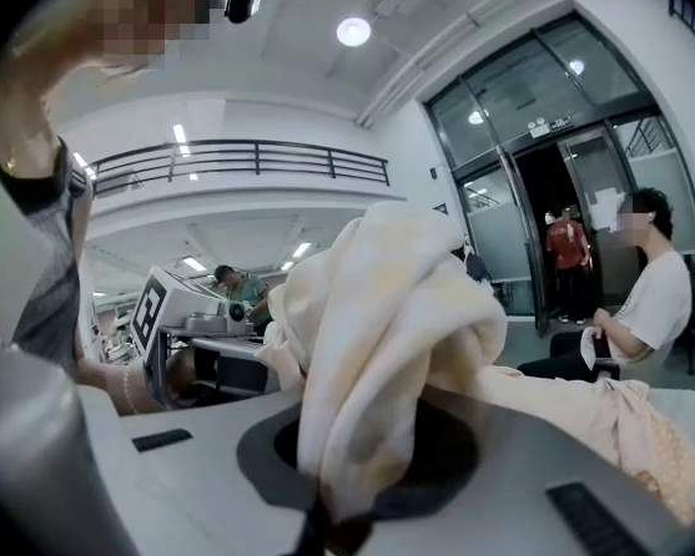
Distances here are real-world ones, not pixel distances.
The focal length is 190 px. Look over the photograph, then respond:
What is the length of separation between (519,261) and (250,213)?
401.3cm

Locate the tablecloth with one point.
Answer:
[391,322]

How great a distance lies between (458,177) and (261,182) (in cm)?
312.0

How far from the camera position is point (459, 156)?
8.863 ft

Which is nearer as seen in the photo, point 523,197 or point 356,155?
point 523,197

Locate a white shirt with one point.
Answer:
(646, 304)

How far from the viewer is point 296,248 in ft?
15.862

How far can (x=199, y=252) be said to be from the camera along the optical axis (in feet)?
11.237

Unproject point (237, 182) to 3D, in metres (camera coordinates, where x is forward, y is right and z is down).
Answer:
(2.190, -1.462, -1.259)

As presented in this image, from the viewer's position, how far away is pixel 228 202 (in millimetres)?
2171

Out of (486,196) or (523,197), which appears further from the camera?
(486,196)

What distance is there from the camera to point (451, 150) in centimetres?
280.6

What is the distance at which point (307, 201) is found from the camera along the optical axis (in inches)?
105.21

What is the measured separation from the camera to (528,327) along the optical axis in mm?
1918

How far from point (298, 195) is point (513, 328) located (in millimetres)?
3705

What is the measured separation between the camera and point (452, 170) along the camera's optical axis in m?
2.783

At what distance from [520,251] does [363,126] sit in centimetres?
412.9

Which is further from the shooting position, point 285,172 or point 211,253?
point 211,253

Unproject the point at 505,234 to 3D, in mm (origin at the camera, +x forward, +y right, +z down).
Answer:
(2335, 2459, -704)
